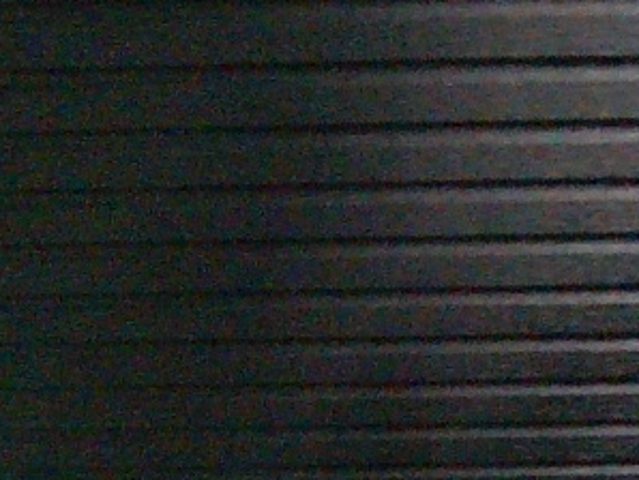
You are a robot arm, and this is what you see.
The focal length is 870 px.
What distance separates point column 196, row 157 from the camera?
around 309 millimeters
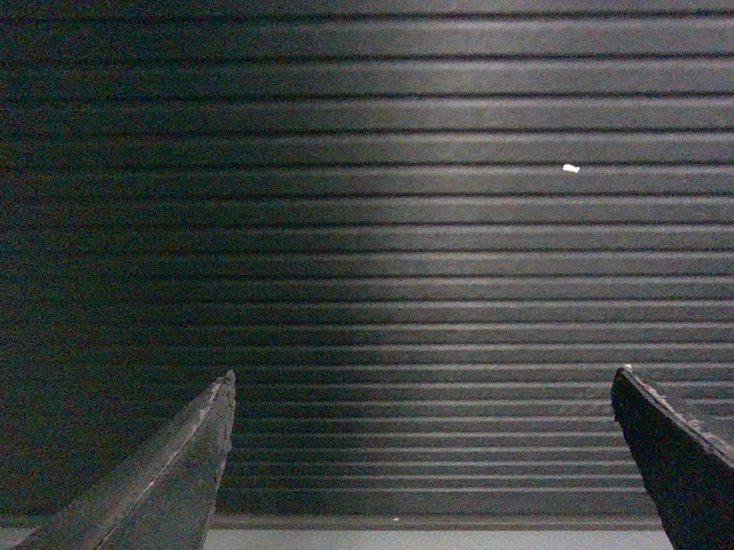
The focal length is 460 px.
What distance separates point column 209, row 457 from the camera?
around 86 millimeters
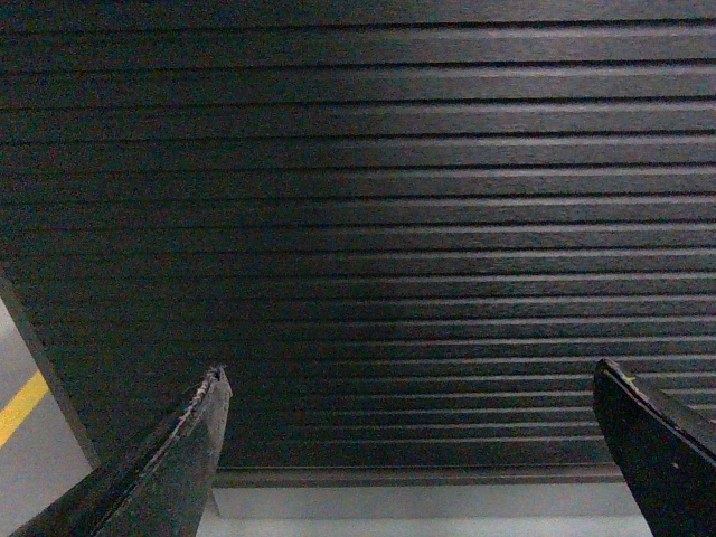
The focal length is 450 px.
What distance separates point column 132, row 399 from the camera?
around 444 millimeters
